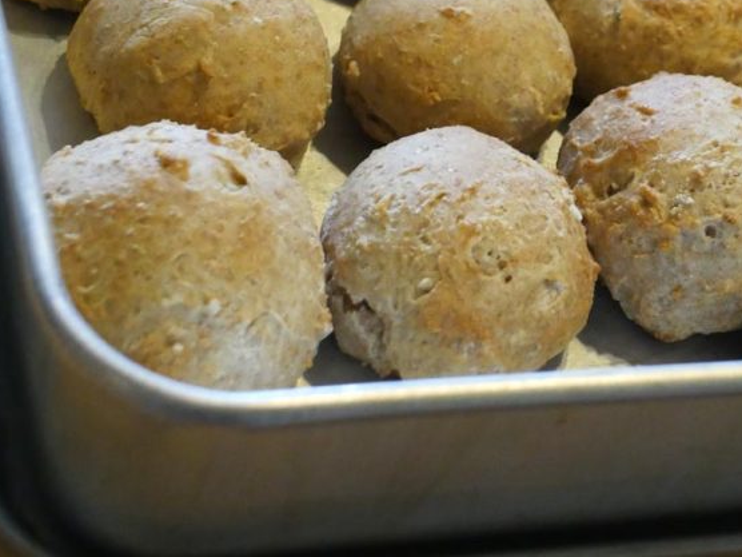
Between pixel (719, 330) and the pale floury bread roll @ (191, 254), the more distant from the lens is pixel (719, 330).
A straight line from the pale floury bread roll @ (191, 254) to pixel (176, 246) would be 4 mm long.
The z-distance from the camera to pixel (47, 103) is 612 mm.
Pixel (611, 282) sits 600 mm from the camera.
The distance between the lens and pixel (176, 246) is 523 mm.
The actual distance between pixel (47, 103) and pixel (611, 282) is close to 155 mm.
